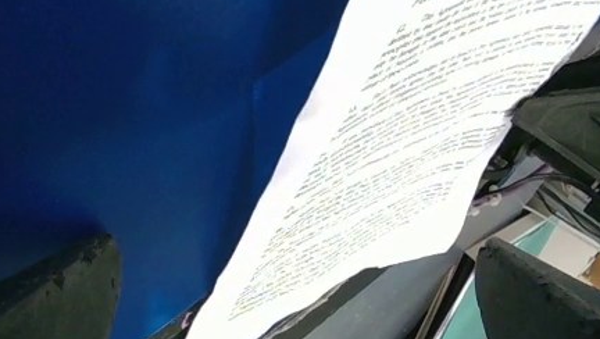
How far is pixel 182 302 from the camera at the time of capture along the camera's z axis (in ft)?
0.70

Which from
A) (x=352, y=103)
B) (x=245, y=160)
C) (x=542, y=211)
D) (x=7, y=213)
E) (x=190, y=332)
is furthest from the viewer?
(x=542, y=211)

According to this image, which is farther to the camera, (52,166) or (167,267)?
(167,267)

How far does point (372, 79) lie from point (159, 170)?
84 millimetres

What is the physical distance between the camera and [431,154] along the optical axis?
0.986 feet

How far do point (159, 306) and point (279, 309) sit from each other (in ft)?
0.36

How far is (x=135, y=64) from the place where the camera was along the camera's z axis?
12.3 cm

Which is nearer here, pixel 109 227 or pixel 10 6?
pixel 10 6

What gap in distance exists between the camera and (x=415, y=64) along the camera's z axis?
216 millimetres

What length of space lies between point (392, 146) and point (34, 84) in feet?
0.57

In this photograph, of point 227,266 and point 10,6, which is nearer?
point 10,6

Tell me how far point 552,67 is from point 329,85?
0.19 meters

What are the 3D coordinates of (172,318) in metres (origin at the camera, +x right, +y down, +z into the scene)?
(-0.046, 0.054, 0.217)

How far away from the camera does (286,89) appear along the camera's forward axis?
172mm

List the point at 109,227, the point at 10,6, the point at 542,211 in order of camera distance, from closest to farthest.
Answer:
the point at 10,6 < the point at 109,227 < the point at 542,211

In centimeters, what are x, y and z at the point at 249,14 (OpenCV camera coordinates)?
(-1.2, -3.6, 13.9)

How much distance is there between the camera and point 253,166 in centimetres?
18.6

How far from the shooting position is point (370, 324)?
0.54m

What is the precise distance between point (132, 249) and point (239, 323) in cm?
11.8

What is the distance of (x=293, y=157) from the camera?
203mm

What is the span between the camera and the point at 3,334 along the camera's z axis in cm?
9.2

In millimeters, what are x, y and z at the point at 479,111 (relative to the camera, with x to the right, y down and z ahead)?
(91, -29, 302)

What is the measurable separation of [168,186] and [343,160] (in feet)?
0.30
